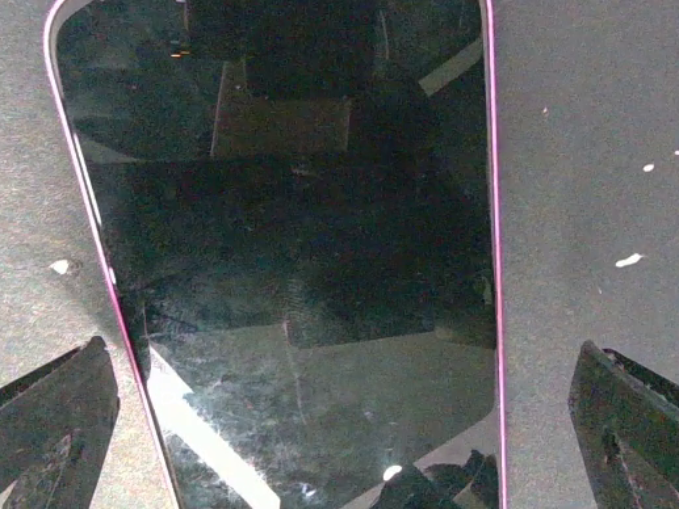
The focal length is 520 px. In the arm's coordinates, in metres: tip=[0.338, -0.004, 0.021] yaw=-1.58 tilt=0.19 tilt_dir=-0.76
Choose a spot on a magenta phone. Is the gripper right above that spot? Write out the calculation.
Magenta phone: at (300, 234)
Spot straight below the gripper: (337, 343)
Offset right in the image ≈ -0.007 m
Offset up in the image ≈ 0.024 m
Image right, in the arm's axes = (cos(yaw), sin(yaw)) = (cos(-1.58), sin(-1.58)) = (-0.009, -1.000)
Image up, in the arm's axes = (-sin(yaw), cos(yaw)) = (1.000, -0.009)
Move = offset right * image right + offset up * image up = -0.007 * (-0.009, -1.000) + 0.024 * (1.000, -0.009) = (0.024, 0.007) m
Target = tip + move = (0.338, -0.004) + (0.024, 0.007) = (0.362, 0.003) m
Length of the move = sqrt(0.024^2 + 0.007^2) = 0.025 m
Lined up (within 0.02 m)? 0.025 >= 0.02, so no
